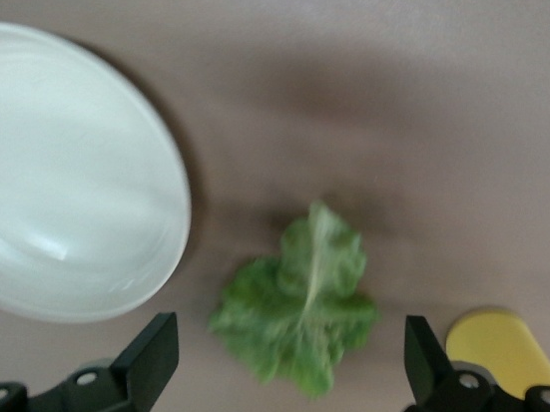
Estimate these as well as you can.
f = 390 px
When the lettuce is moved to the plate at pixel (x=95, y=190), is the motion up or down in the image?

up

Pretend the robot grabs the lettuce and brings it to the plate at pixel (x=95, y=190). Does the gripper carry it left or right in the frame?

left

